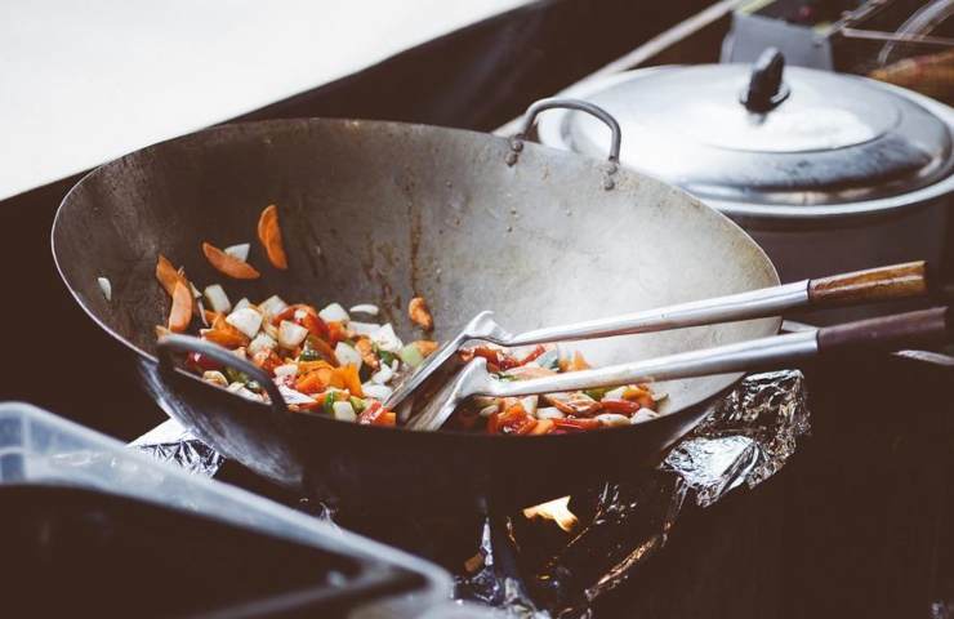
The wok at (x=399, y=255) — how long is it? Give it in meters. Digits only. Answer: 0.493
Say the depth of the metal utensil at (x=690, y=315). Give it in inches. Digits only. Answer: 30.9
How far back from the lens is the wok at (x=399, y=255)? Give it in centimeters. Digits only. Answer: 101.4
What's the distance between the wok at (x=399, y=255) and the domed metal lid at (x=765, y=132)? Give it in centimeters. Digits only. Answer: 31.3
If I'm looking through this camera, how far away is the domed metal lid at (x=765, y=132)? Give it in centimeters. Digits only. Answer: 110.2
